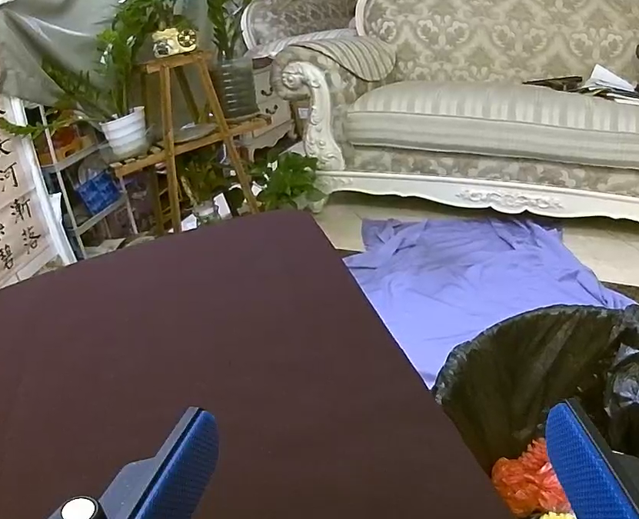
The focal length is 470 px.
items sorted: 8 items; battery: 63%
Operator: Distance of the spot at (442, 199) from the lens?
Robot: 1.7 meters
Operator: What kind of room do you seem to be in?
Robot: It looks like a living room with an ornate sofa and potted plants.
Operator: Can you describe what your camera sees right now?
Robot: A dark maroon surface fills much of the foreground, with my two blue-padded gripper fingers at the bottom and a bin lined with a black bag to the right. Beyond it, a purple cloth lies on the floor in front of an ornate patterned sofa. Potted plants stand on a wooden stand at the upper left.
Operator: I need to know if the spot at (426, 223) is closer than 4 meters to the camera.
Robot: Yes
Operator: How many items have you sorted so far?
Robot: 8 items
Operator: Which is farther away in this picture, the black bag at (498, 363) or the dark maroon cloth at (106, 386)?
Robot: The black bag
